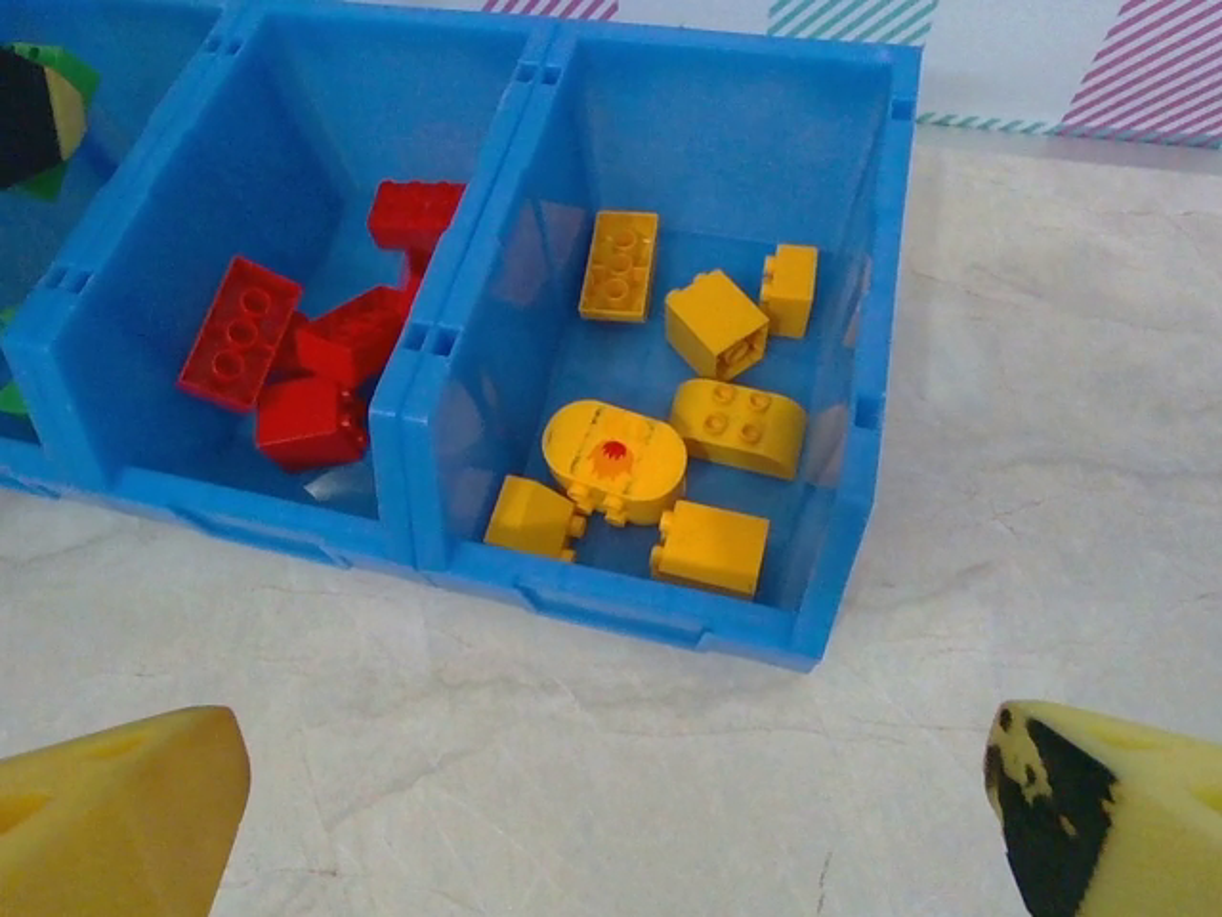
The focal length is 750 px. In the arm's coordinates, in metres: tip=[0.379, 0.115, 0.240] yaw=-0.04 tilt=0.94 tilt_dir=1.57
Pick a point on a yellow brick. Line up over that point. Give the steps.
Yellow brick: pixel (715, 325)
Going straight down, the gripper lands at: (647, 818)
Gap right in the image ≈ 0.040 m
Gap up in the image ≈ 0.203 m
Image right, in the arm's axes = (cos(yaw), sin(yaw)) = (cos(-0.04), sin(-0.04)) = (0.999, -0.040)
Image up, in the arm's axes = (-sin(yaw), cos(yaw)) = (0.040, 0.999)
Move = gap right * image right + gap up * image up = 0.040 * (0.999, -0.040) + 0.203 * (0.040, 0.999) = (0.048, 0.201) m
Goal = tip + move = (0.379, 0.115) + (0.048, 0.201) = (0.427, 0.316) m
Distance to move = sqrt(0.048^2 + 0.201^2) = 0.207 m
Lined up to begin with (within 0.02 m)? 0.207 >= 0.02, so no
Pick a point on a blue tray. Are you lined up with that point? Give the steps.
Blue tray: pixel (760, 142)
Going straight down, the gripper lands at: (647, 818)
Gap right in the image ≈ 0.064 m
Gap up in the image ≈ 0.275 m
Image right, in the arm's axes = (cos(yaw), sin(yaw)) = (cos(-0.04), sin(-0.04)) = (0.999, -0.040)
Image up, in the arm's axes = (-sin(yaw), cos(yaw)) = (0.040, 0.999)
Move = gap right * image right + gap up * image up = 0.064 * (0.999, -0.040) + 0.275 * (0.040, 0.999) = (0.075, 0.272) m
Goal = tip + move = (0.379, 0.115) + (0.075, 0.272) = (0.454, 0.387) m
Distance to move = sqrt(0.075^2 + 0.272^2) = 0.282 m
Lined up (within 0.02 m)? 0.282 >= 0.02, so no
